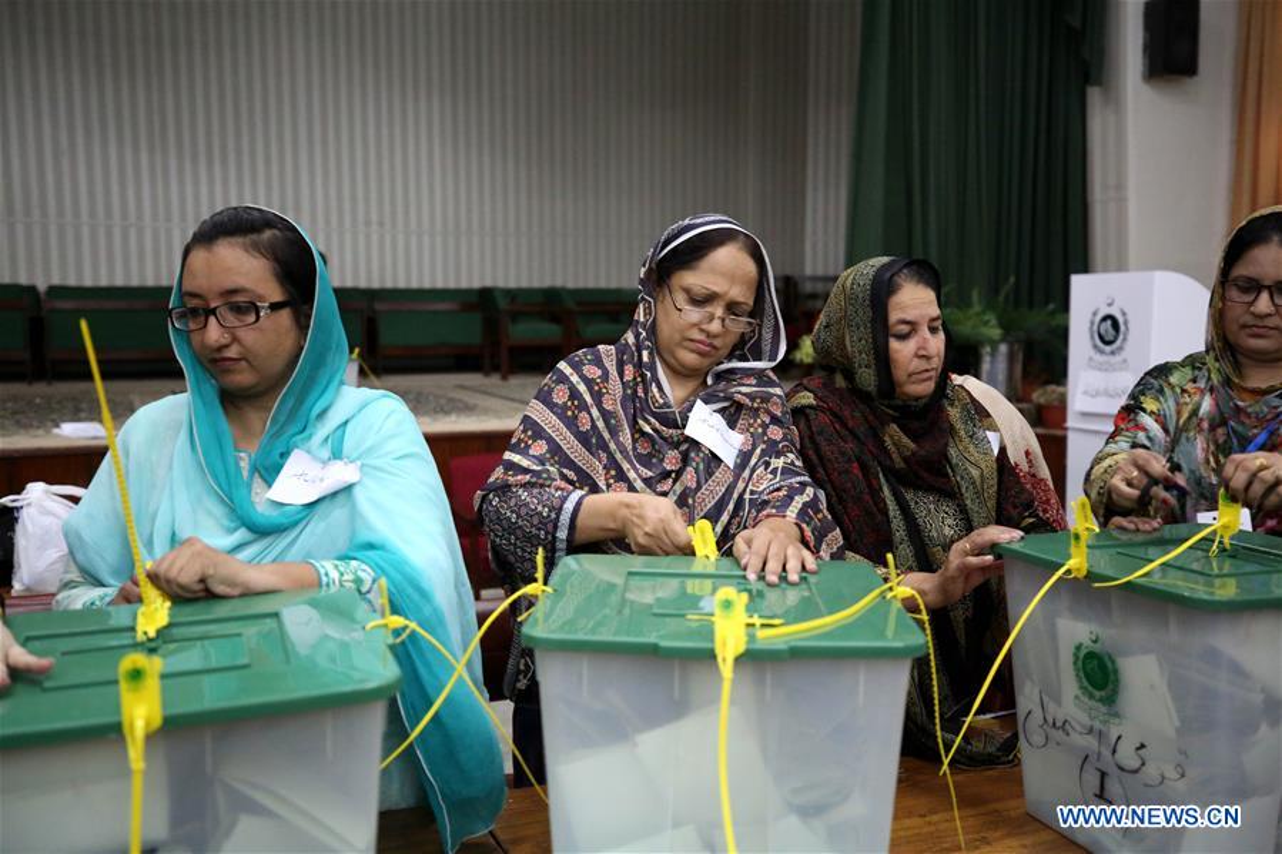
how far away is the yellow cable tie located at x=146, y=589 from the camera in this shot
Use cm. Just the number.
132.7
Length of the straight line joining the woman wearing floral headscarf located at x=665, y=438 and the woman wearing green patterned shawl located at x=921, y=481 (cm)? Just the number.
37.4
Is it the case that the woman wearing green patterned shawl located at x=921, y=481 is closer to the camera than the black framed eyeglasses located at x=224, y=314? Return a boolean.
False
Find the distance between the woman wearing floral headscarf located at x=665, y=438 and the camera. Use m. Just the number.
1.927
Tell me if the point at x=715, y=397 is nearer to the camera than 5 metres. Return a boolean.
True
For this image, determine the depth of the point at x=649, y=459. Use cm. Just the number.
192.6
